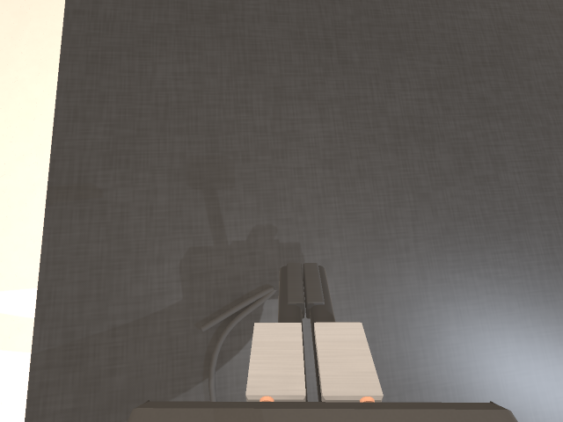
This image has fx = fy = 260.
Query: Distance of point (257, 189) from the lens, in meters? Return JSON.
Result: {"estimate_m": 0.327}
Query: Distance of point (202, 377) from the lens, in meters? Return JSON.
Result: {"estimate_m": 0.279}
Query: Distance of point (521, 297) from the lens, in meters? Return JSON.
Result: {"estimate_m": 0.337}
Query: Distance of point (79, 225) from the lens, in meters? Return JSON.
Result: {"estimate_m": 0.296}
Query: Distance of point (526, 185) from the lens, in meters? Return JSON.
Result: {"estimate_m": 0.372}
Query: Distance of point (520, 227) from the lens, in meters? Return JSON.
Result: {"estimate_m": 0.357}
